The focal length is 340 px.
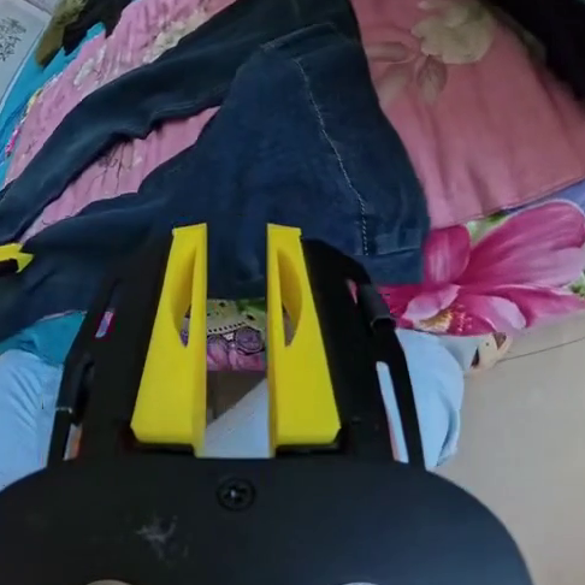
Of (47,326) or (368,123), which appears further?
(47,326)

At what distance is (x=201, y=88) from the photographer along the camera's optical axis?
1.184 ft

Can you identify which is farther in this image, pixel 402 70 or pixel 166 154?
pixel 166 154

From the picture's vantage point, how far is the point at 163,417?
63 mm

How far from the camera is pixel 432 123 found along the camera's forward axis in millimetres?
239

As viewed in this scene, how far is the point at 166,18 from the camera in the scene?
498 mm

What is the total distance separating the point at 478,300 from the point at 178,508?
0.861 ft

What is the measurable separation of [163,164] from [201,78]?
12.6 cm

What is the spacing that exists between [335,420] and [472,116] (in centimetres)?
26.0

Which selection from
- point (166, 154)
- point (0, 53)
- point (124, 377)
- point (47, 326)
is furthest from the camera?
point (0, 53)

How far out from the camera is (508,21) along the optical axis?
0.670 ft

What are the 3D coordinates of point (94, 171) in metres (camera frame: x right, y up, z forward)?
(-0.326, 0.193, 0.467)

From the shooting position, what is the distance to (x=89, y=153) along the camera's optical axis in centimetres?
44.5

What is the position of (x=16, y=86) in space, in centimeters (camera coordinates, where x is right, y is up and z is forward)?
(-142.6, 102.8, 113.1)

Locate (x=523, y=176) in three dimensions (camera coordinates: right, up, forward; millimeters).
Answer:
(172, 75, 208)

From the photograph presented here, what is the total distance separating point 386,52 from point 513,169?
0.162 meters

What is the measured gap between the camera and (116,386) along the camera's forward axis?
0.216 ft

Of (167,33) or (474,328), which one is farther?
(167,33)

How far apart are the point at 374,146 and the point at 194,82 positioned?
0.271 meters

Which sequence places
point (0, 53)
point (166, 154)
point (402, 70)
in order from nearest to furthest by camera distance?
point (402, 70)
point (166, 154)
point (0, 53)

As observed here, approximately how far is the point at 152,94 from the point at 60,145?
21.9cm

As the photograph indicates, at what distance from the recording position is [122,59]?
1.804 feet

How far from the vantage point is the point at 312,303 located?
9.0 centimetres
